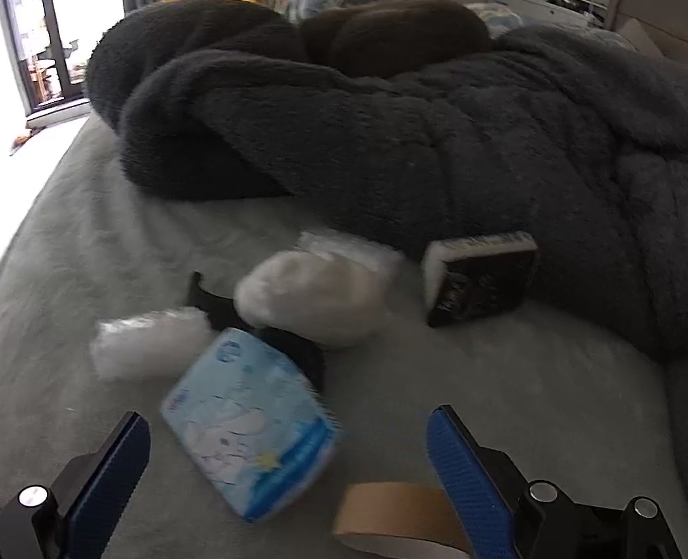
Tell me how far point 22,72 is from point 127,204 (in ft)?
7.282

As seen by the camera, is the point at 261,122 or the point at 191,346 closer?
the point at 191,346

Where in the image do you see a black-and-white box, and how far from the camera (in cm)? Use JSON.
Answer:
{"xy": [478, 280], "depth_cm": 23.5}

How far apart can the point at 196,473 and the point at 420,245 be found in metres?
0.202

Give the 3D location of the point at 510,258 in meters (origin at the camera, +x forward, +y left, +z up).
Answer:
(0.232, -0.102, 0.013)

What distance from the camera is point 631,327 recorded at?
0.242 meters

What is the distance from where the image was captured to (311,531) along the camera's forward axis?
0.143 m

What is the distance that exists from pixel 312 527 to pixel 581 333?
22.7 cm

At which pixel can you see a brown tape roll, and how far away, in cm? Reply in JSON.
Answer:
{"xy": [403, 522], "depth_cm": 11.8}

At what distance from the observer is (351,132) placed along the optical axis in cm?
26.4

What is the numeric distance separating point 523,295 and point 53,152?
186.3cm

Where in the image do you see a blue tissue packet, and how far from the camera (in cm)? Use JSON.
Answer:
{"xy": [253, 430], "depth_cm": 15.0}

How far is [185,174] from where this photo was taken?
1.020ft

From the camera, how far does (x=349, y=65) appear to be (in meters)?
0.371

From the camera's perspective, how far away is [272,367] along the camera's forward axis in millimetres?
168

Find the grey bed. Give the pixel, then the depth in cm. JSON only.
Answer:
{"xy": [132, 228], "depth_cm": 28.4}

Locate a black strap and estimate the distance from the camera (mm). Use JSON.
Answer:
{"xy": [217, 303], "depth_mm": 220}

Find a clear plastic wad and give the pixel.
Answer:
(152, 342)

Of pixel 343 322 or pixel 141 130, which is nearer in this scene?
pixel 343 322

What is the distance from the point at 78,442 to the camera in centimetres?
15.2

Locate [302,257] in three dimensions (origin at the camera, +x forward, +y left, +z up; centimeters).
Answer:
(18.6, 1.9, 1.0)

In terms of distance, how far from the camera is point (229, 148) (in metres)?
0.309

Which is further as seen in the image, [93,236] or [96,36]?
[96,36]
